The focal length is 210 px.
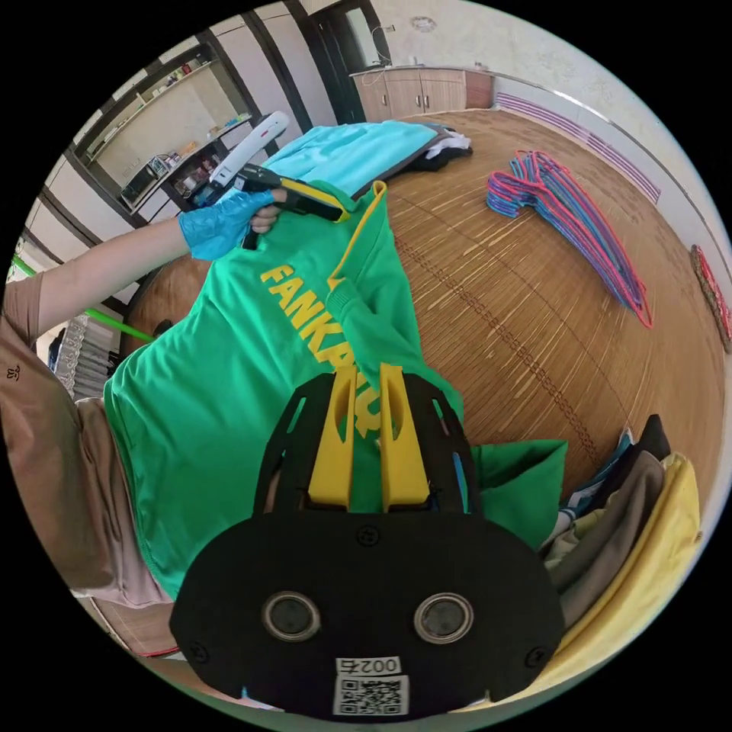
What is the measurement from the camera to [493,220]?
0.29 meters

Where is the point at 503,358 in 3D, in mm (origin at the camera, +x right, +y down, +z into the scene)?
(169, -13, 234)

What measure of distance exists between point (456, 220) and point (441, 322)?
0.712 ft

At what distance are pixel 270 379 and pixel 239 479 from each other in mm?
148

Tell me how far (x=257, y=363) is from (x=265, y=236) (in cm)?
22.3

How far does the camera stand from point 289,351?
27.9 centimetres

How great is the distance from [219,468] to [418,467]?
309 millimetres

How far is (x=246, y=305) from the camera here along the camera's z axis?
309 mm

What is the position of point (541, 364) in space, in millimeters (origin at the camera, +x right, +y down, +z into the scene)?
(226, -5, 223)

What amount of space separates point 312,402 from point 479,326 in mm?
242

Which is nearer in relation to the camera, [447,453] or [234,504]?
[447,453]

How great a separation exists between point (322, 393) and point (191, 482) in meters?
0.33

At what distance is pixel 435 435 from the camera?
0.08 m

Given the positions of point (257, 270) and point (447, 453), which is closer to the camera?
point (447, 453)

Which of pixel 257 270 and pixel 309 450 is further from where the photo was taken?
pixel 257 270

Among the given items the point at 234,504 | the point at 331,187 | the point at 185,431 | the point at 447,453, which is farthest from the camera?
the point at 331,187

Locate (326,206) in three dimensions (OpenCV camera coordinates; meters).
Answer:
(-0.066, -0.256, 0.275)

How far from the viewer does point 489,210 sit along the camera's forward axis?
30.4 cm

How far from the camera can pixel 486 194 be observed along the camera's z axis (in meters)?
0.32

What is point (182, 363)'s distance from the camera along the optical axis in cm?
28.4

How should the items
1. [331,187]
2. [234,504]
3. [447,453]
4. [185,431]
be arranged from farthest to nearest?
[331,187] > [185,431] > [234,504] > [447,453]

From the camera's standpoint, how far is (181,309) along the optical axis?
1379 millimetres

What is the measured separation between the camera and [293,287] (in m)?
0.31
